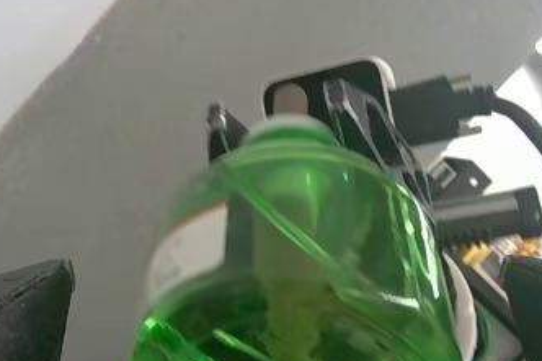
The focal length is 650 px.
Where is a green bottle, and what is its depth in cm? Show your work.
Location: (294, 352)
Edges: (149, 268), (450, 323)
Apparent span = √((450 − 149)² + (323 − 268)²) = 306 px
Physical span ≈ 5.2 cm
Distance from the camera = focal length × physical span / apparent span = 650 × 5.2 / 306 = 11.0 cm
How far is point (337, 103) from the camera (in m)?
0.187
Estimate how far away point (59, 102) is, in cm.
73.4
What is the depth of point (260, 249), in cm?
10.1
